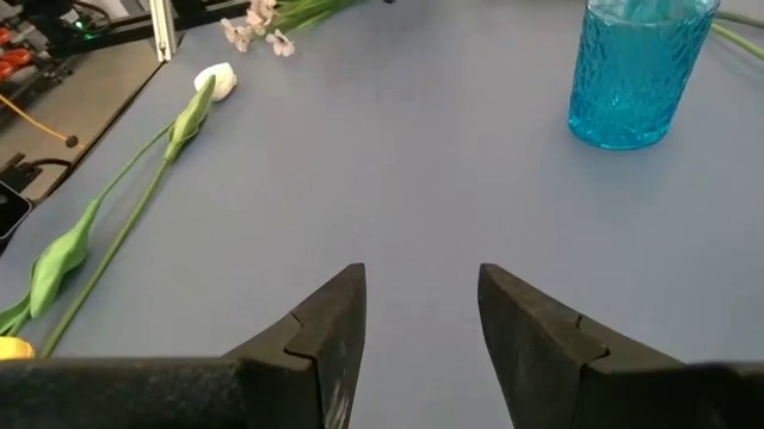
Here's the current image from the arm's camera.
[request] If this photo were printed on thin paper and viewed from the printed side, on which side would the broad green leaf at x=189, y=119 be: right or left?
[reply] left
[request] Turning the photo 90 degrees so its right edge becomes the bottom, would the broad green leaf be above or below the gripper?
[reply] above
